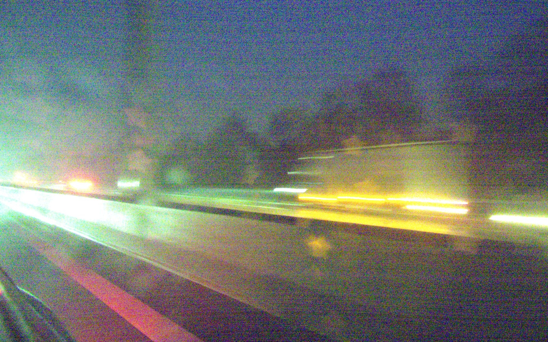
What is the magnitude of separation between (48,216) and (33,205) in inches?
141

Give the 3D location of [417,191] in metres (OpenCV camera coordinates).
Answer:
(7.02, 1.00, 13.55)

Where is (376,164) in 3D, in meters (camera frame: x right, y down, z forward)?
(5.60, -0.31, 14.89)

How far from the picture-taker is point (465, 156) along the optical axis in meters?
12.4

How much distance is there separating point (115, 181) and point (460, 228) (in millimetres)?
79360

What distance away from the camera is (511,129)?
30.1m

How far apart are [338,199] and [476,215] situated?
21.1ft

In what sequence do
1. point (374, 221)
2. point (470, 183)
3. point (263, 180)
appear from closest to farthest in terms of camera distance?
1. point (470, 183)
2. point (374, 221)
3. point (263, 180)

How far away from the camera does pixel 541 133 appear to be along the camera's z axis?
2730cm

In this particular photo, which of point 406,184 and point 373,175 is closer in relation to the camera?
point 406,184

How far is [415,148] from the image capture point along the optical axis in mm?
13719

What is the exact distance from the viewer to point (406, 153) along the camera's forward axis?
13953 mm

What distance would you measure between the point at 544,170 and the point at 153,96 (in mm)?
33738

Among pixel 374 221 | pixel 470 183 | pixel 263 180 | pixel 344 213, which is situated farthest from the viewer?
pixel 263 180

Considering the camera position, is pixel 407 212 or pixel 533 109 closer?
pixel 407 212

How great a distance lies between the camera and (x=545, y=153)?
2790cm

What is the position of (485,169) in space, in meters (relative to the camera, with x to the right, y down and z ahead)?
(9.06, -0.01, 11.98)

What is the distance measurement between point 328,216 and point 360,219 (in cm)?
200

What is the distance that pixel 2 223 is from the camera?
31.2ft

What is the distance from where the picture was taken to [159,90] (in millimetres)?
1824

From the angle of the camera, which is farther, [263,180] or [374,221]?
[263,180]

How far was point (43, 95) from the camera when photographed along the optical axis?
1.14 metres

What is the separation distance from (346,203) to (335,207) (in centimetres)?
79
